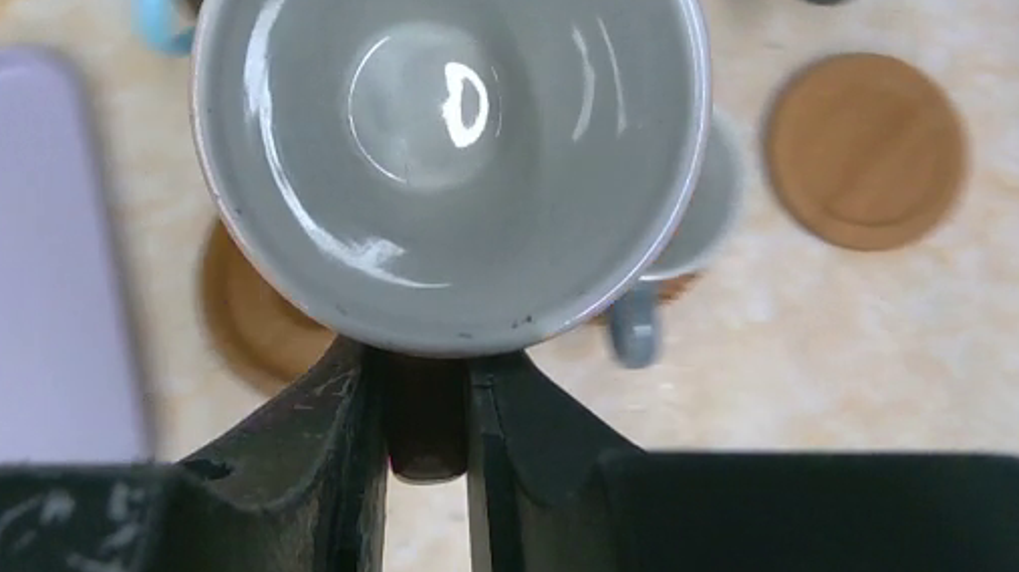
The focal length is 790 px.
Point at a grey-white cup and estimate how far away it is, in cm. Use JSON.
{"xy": [715, 208], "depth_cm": 26.8}
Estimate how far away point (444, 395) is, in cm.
11.7
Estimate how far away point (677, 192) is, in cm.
10.1
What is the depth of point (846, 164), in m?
0.350
